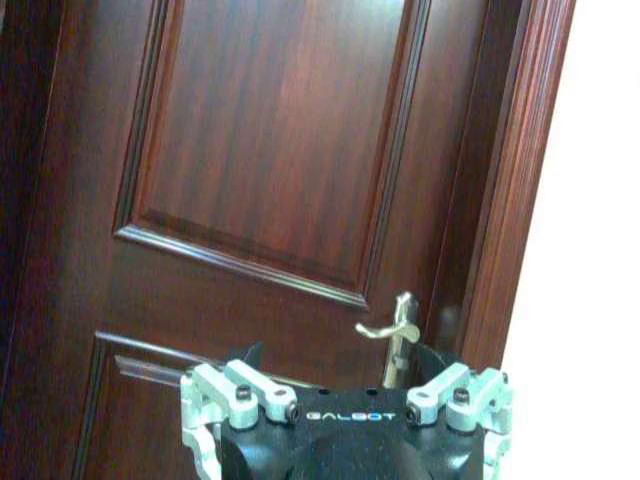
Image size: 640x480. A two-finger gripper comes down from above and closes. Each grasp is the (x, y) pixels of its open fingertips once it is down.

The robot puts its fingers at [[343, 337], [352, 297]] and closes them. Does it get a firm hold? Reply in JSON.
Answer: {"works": false, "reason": "off_balance"}

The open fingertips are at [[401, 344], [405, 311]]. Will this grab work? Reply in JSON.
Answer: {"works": true}

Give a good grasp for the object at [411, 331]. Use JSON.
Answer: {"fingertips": [[380, 340], [383, 314]]}

